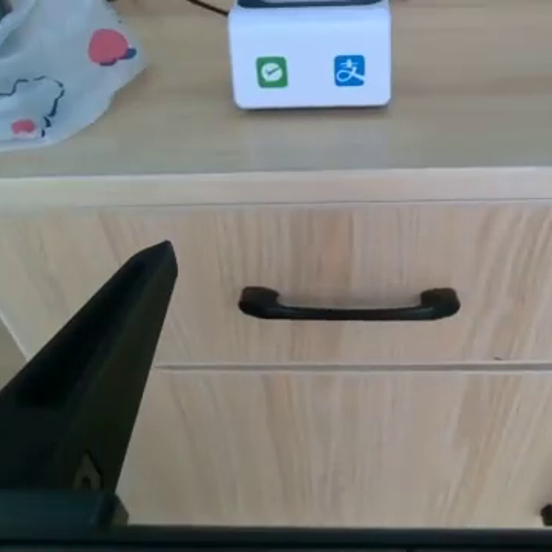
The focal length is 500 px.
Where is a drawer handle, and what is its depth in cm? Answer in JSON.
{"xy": [350, 315], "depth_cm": 30.0}
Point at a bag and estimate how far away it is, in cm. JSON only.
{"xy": [2, 85], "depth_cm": 27.2}
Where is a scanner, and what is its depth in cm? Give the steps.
Pixel: (310, 69)
Edges: (230, 55), (391, 55)
Size in pixels = 391 - 230 = 161 px
Real size ≈ 9.4 cm
Depth = focal length · real size / size in pixels = 500 · 9.4 / 161 = 29.2 cm
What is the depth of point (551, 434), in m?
0.424
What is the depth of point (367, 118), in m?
0.306
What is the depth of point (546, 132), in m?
0.291
